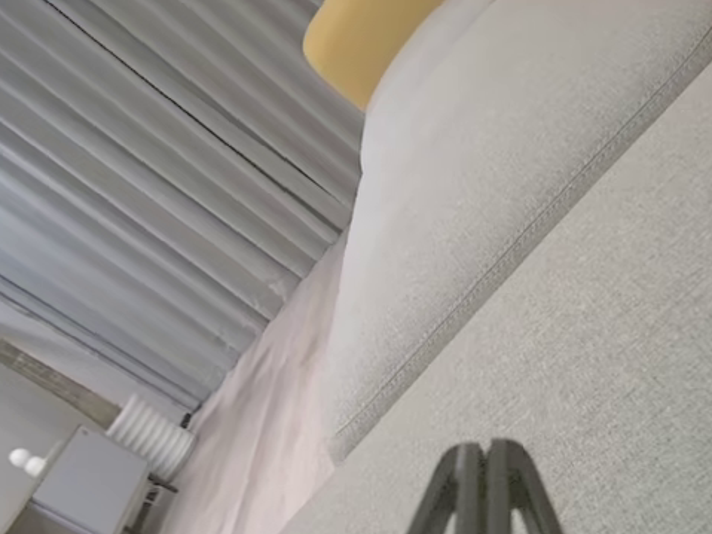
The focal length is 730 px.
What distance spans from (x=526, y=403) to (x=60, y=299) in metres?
4.048

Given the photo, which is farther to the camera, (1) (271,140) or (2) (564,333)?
(1) (271,140)

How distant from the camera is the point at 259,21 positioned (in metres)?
3.575

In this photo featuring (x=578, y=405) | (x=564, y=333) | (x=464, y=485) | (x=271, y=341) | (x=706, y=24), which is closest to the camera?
(x=464, y=485)

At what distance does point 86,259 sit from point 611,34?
364.3cm

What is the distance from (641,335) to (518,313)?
12.1 centimetres

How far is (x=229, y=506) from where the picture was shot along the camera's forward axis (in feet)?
7.394

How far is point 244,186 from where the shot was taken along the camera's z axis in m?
3.804

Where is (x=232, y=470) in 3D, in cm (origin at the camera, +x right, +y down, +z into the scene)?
(-42.0, 69.2, 250.9)

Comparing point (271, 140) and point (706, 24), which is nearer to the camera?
point (706, 24)

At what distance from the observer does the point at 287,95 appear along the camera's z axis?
366.1cm

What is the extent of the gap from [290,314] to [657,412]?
132.11 inches

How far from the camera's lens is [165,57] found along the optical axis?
3.641 metres

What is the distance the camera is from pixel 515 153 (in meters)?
0.653

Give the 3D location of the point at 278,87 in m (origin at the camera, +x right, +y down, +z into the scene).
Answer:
(-0.331, -0.800, 3.651)

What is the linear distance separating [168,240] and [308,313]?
1.048 m

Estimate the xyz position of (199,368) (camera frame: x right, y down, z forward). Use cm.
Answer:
(-82.9, 55.3, 409.7)

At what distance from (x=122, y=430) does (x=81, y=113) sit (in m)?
1.463

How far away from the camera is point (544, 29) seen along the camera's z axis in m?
0.888

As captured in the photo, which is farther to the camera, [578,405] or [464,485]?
[578,405]

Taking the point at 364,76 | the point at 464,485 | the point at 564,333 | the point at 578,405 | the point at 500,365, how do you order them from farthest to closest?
the point at 364,76
the point at 500,365
the point at 564,333
the point at 578,405
the point at 464,485

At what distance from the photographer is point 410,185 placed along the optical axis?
91.5cm

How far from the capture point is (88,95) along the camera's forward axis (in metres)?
3.714
